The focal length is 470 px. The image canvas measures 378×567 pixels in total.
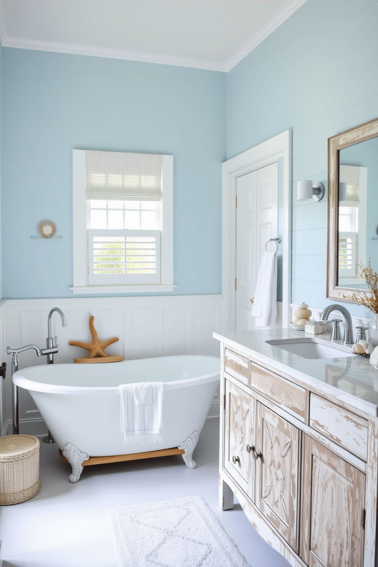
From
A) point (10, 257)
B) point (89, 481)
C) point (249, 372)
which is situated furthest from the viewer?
point (10, 257)

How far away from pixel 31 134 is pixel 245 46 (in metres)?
1.74

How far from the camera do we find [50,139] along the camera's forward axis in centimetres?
359

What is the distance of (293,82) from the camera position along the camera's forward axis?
291 centimetres

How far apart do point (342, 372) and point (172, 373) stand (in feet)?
6.99

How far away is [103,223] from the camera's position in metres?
3.74

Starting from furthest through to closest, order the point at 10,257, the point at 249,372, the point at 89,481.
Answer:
the point at 10,257 → the point at 89,481 → the point at 249,372

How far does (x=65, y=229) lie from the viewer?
12.0ft

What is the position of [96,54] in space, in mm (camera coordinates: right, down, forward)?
(-712, -1770, 3627)

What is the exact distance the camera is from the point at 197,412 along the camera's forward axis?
3043mm

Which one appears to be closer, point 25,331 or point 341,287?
point 341,287

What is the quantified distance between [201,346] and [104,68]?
238cm

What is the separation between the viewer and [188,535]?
2287 mm

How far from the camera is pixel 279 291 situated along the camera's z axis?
10.6 feet

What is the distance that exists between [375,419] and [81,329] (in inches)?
109

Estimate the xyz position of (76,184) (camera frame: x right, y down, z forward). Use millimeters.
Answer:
(-872, -771, 3643)

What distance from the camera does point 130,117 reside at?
3764mm

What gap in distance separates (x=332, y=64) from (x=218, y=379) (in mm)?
1941

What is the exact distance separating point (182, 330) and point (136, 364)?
57 centimetres

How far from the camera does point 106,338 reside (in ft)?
12.4

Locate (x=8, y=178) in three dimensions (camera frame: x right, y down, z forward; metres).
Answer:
(-1.34, -0.78, 3.50)

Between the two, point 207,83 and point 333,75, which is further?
point 207,83

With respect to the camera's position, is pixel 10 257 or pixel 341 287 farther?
pixel 10 257
